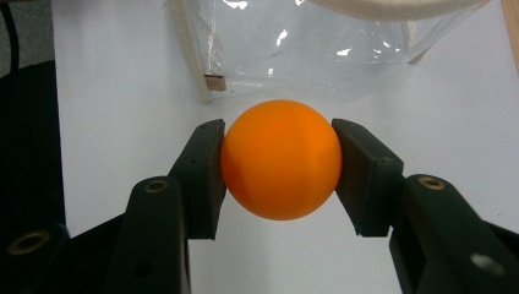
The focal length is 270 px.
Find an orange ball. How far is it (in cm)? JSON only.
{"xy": [282, 157], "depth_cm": 8.6}
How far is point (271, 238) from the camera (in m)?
0.273
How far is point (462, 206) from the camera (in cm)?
6.3
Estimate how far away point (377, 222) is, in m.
0.081
